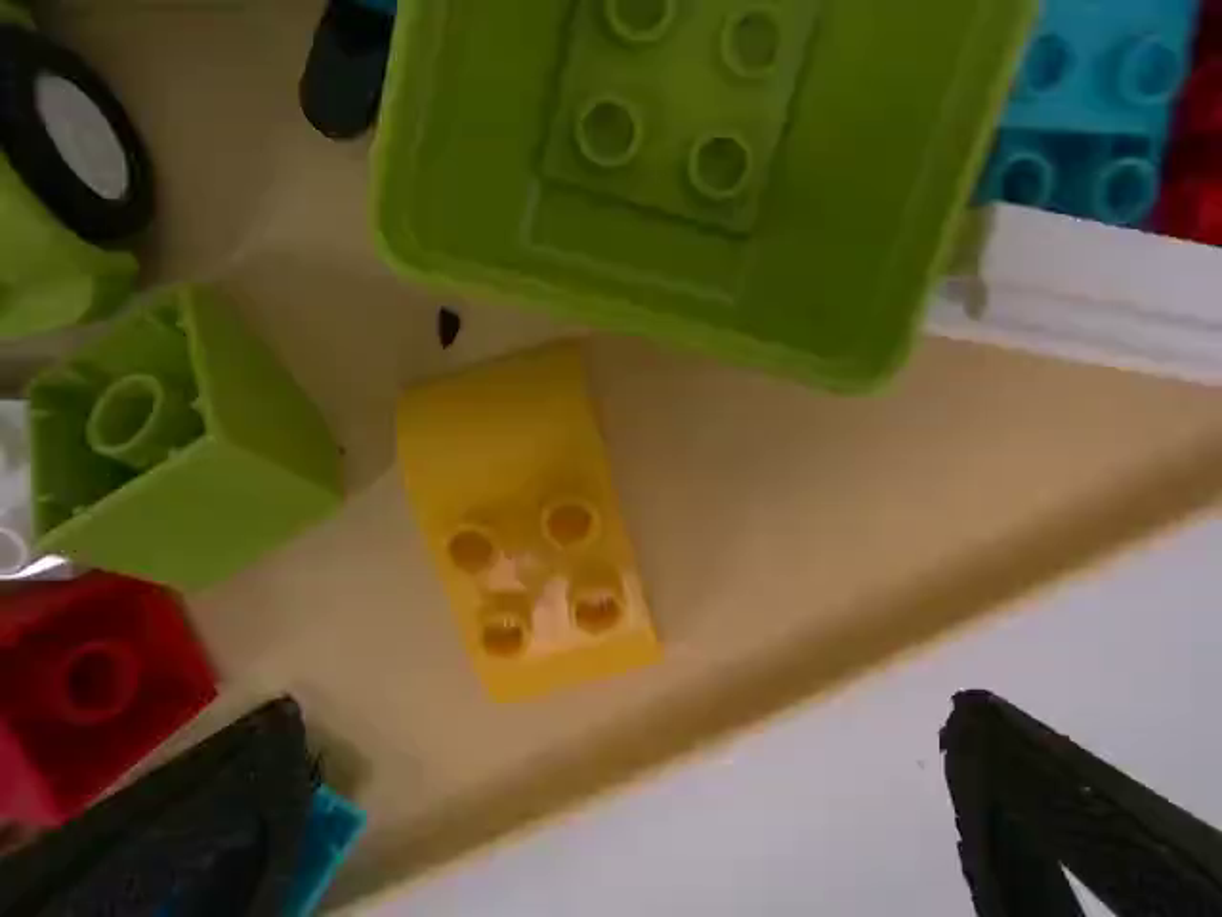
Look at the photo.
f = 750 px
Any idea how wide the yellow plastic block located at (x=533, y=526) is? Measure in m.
0.03 m

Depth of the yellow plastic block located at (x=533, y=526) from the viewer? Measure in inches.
5 in

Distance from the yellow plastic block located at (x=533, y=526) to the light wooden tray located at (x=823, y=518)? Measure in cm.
6 cm

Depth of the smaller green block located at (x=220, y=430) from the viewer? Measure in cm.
10 cm

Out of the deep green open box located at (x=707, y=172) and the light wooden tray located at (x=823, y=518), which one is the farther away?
the light wooden tray

